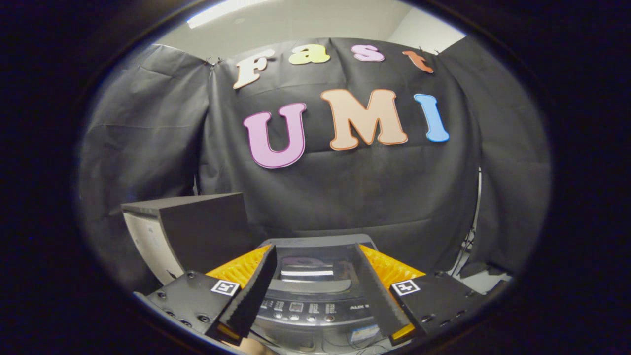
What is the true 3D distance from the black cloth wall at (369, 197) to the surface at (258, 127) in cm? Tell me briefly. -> My estimate is 57.2cm.
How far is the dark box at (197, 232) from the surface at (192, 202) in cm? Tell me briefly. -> approx 6.4cm
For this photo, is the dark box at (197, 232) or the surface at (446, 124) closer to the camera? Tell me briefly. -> I'd say the dark box at (197, 232).
